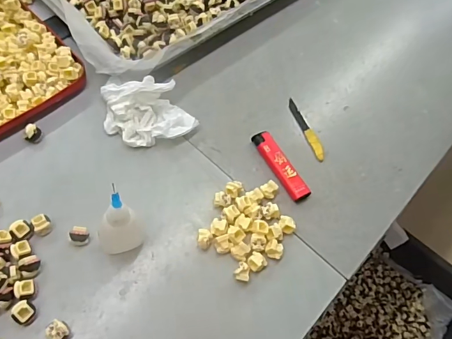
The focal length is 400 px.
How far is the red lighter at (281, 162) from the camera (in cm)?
39.7
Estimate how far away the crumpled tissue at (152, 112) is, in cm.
40.0
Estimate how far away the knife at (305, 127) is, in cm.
42.8
